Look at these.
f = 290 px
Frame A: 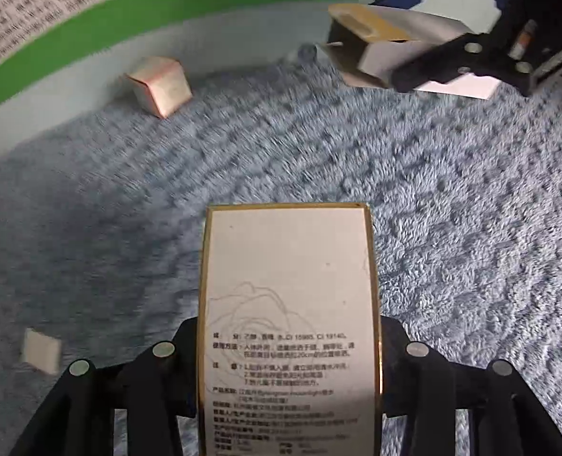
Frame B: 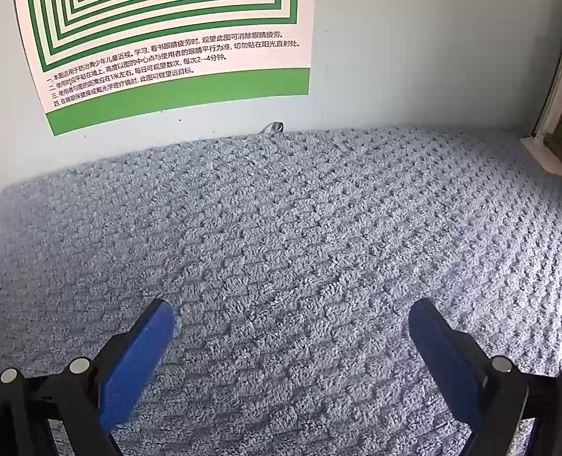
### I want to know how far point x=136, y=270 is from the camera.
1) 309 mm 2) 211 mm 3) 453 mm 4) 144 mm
1

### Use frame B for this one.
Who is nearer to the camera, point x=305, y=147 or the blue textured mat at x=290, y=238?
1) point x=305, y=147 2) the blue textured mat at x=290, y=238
2

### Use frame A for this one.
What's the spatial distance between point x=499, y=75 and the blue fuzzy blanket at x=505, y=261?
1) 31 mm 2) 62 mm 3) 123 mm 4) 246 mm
3

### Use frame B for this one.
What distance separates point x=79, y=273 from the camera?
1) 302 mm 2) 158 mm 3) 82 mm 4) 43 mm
1

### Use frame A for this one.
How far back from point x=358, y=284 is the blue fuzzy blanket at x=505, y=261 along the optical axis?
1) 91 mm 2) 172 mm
1

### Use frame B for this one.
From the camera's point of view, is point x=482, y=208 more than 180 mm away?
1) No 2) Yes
2

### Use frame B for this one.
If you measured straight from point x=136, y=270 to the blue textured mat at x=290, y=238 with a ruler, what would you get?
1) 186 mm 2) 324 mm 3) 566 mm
1

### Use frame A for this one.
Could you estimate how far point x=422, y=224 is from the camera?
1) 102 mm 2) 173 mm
2

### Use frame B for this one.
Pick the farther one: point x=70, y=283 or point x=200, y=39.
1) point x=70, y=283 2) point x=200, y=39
2

